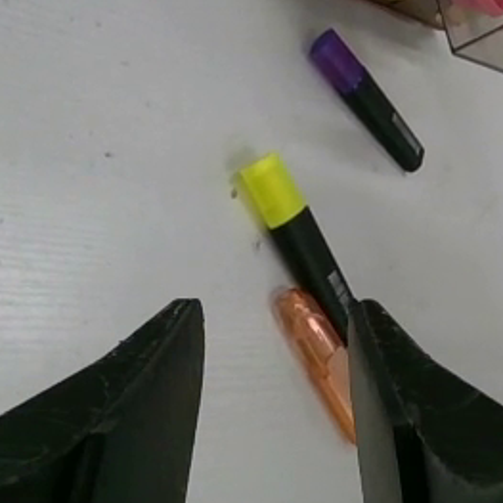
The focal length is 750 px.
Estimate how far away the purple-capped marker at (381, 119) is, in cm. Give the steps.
Actual size ≈ 10.3 cm
Opposite edges: (318, 39), (417, 165)
Size in pixels = √((417 - 318)² + (165 - 39)²) = 160 px
Depth = focal length × actual size / size in pixels = 750 × 10.3 / 160 = 48.3 cm
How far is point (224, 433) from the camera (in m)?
0.314
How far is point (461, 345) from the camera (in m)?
0.476
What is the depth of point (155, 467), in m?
0.106
